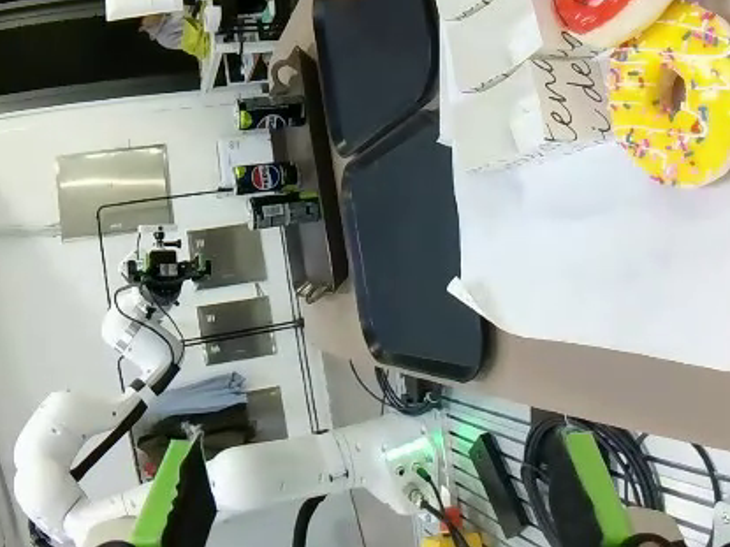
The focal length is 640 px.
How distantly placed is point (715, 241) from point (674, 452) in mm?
344

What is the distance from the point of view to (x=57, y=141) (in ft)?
9.59

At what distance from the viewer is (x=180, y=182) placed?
3.13 metres

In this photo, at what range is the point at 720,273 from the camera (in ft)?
0.95

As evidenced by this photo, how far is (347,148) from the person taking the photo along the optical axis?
2.783 feet

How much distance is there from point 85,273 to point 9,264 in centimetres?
39.8

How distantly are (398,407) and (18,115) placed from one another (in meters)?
2.73

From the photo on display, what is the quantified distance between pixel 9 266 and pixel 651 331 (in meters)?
3.14

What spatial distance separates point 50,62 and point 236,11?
1.57 meters

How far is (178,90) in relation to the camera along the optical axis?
329.0cm

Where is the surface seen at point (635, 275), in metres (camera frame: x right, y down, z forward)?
(0.160, 0.001, 0.353)

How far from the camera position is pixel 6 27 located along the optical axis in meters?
3.01

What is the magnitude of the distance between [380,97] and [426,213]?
0.520 ft

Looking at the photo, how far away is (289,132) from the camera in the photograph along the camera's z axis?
44.10 inches

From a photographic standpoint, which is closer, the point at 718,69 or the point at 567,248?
the point at 718,69

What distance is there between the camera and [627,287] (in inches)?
14.15

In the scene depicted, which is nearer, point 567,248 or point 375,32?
point 567,248

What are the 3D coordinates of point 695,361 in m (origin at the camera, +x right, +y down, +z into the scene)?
(0.174, 0.047, 0.303)

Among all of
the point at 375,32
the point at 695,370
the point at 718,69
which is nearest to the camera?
the point at 718,69

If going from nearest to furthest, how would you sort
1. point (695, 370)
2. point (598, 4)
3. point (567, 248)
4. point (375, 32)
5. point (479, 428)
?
point (598, 4) < point (695, 370) < point (567, 248) < point (375, 32) < point (479, 428)

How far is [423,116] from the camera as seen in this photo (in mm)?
620

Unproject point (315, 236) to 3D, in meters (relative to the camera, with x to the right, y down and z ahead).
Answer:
(-0.083, -0.062, 1.068)

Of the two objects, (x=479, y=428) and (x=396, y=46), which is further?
(x=479, y=428)
